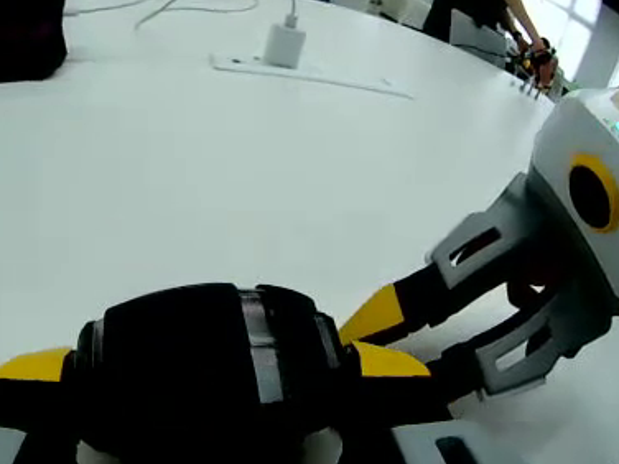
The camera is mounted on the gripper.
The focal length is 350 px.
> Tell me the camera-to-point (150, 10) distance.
45.6 cm
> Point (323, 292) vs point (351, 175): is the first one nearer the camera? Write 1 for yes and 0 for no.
1
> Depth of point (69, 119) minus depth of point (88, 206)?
4.2 cm
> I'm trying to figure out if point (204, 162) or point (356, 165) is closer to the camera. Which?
point (204, 162)
